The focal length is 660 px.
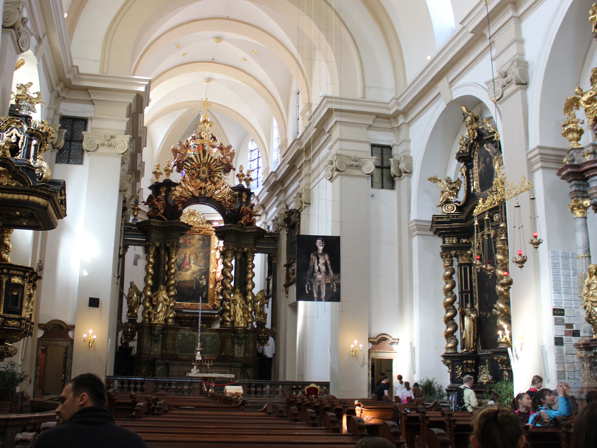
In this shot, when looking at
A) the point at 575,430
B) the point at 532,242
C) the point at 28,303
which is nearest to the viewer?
the point at 575,430

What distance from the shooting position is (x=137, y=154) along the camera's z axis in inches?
829

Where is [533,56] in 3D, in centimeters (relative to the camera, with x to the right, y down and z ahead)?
(405, -288, 1154)

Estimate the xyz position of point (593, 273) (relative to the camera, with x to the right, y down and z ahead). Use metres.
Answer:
(4.20, 0.70, 9.65)

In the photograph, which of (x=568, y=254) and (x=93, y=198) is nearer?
(x=568, y=254)

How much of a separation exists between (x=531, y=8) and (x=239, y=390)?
9252mm

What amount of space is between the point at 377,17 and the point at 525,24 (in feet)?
21.1

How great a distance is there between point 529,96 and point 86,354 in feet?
33.9

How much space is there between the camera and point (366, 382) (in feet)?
52.3

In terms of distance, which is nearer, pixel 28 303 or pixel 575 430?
pixel 575 430

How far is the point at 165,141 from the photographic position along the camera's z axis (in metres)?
30.0

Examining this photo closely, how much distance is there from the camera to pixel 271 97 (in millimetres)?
24749

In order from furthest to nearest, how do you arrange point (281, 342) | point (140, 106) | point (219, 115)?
point (219, 115)
point (281, 342)
point (140, 106)

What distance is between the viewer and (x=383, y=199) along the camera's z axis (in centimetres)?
1723

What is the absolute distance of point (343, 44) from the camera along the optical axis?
1792cm

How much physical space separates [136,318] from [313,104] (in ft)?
28.2

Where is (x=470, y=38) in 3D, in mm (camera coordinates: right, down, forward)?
(3464, -3748, 13464)

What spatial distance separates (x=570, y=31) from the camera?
432 inches

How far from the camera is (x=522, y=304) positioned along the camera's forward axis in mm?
11135

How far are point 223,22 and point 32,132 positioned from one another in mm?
13723

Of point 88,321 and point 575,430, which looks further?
point 88,321

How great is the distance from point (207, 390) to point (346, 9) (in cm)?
1055

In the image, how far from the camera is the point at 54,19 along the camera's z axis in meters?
12.3
